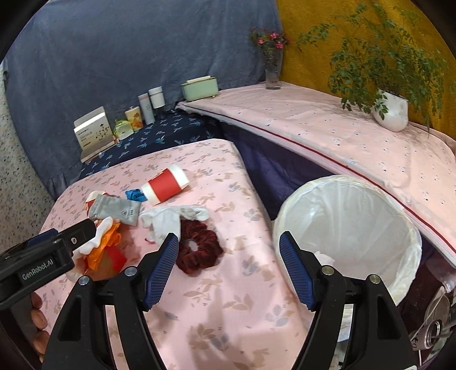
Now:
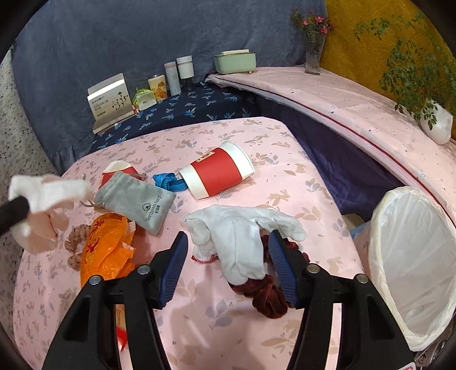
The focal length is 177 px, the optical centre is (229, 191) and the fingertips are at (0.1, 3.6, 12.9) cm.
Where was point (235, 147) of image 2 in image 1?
[176, 167]
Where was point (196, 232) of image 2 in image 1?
[145, 221]
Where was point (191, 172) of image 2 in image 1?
[147, 187]
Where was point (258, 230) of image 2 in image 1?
[178, 215]
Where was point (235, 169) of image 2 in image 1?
[175, 182]
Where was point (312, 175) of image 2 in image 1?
[236, 179]
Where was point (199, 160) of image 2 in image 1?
[153, 178]
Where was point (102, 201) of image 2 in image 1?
[94, 214]
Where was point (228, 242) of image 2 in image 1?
[161, 225]
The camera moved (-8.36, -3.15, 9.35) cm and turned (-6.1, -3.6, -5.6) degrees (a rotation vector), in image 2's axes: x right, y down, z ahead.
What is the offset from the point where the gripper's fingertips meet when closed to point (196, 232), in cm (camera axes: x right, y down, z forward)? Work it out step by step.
Same point in image 1: (145, 221)
Lens distortion: too large to triangulate
Depth ~ 15.9 cm
Right of the camera ~ -3.1 cm
Down from the camera ~ 3.8 cm
From the fingertips = (right, down, depth) - fingertips = (-3.1, 3.8, 15.9) - (0.1, 3.6, 12.9) = (-3.2, 0.2, 3.0) cm
If I closed now, would that point be between the fingertips? no
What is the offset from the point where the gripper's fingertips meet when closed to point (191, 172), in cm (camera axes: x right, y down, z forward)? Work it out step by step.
Same point in image 1: (147, 187)
Lens distortion: too large to triangulate
Depth ~ 22.0 cm
Right of the camera = (x - centre x) * depth / focal length = (191 - 229) * 22.0 / 177 = -4.7 cm
Down from the camera = (y - centre y) * depth / focal length = (172 - 191) * 22.0 / 177 = -2.4 cm
From the fingertips = (right, down, depth) - fingertips = (-4.7, -2.4, 22.0) - (0.1, 3.6, 12.9) = (-4.8, -6.0, 9.1) cm
If I closed now, would that point be between the fingertips? no
